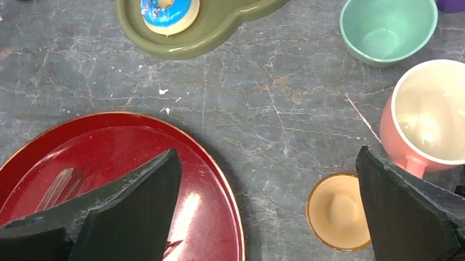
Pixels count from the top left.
If the picture were rotated 90 degrees clockwise, would the blue-iced sprinkle donut appear below or above the mug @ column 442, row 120?
above
Tap the blue-iced sprinkle donut on its right side, camera view. Does the blue-iced sprinkle donut end up closer or farther, relative to the mug?
farther
